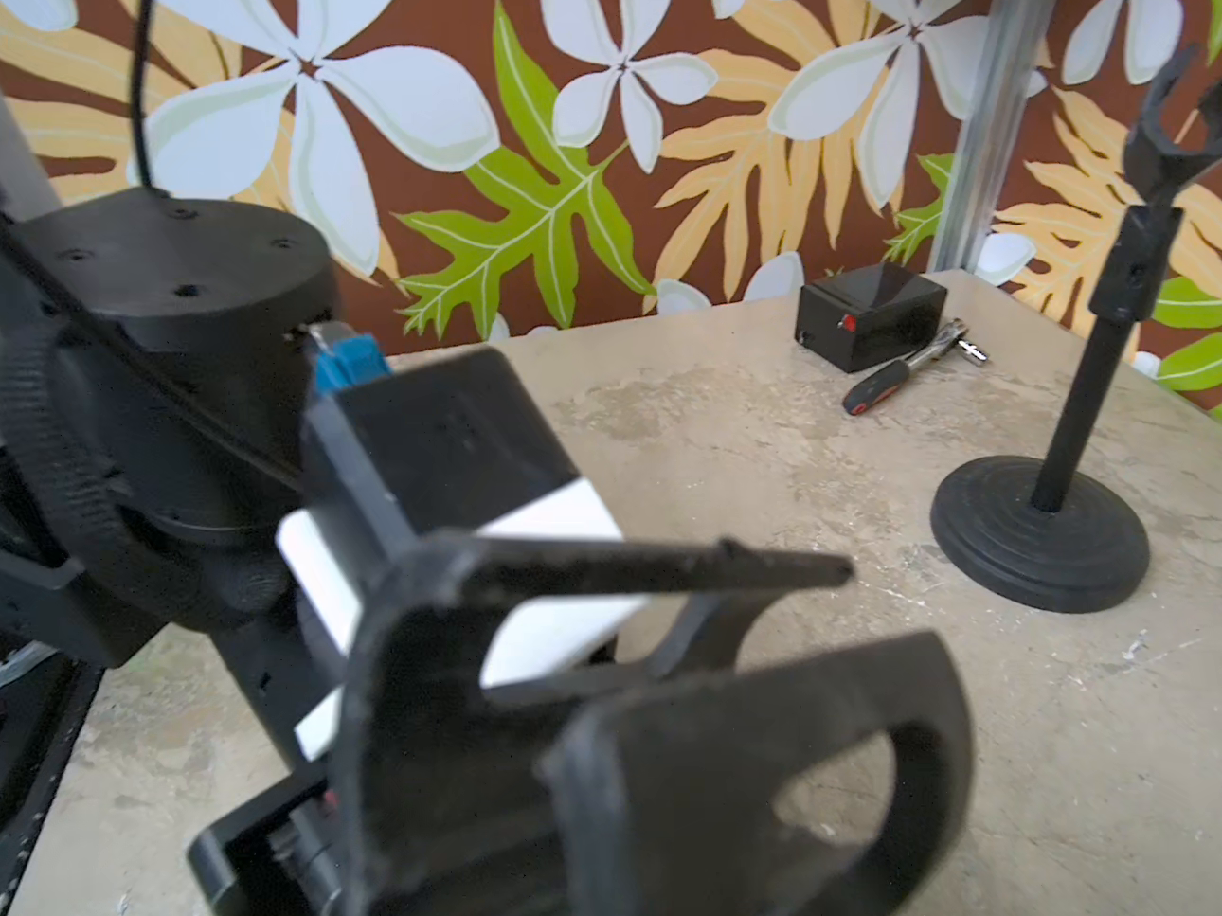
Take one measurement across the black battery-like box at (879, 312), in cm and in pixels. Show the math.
Actual span: about 12.4 cm
Edge pixels: (796, 340), (945, 291)
Span in pixels = sqrt((945 - 796)^2 + (340 - 291)^2) = 157 px
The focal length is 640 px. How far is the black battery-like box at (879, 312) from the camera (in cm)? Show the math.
Distance from the camera = focal length * actual span / span in pixels = 640 * 12.4 / 157 = 50.5 cm
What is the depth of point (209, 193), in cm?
47.9
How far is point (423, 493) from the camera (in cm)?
8.3
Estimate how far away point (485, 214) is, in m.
0.548
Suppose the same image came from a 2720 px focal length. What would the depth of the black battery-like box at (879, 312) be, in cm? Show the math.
Distance from the camera = focal length * actual span / span in pixels = 2720 * 12.4 / 157 = 214.8 cm
